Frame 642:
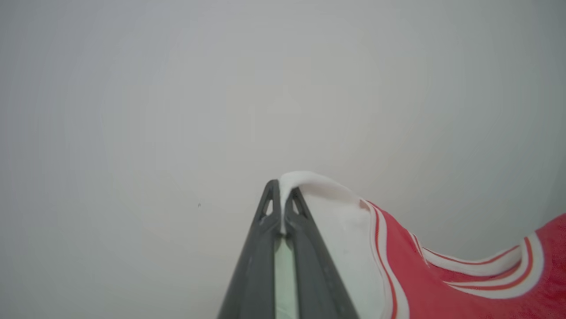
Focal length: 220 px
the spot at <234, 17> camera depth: 0.38 m
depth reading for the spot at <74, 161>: 0.34 m
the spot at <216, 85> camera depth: 0.39 m
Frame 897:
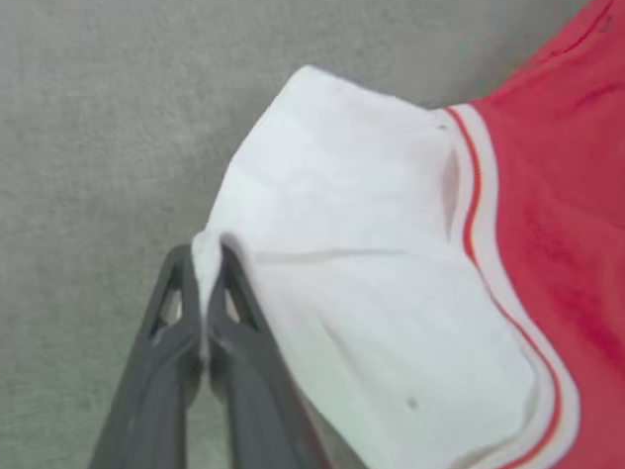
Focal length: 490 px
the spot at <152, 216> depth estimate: 0.20 m
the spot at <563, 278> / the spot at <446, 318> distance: 0.06 m
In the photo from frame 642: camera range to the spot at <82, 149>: 0.34 m
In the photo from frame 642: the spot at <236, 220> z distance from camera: 0.42 m
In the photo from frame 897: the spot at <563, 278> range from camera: 0.22 m
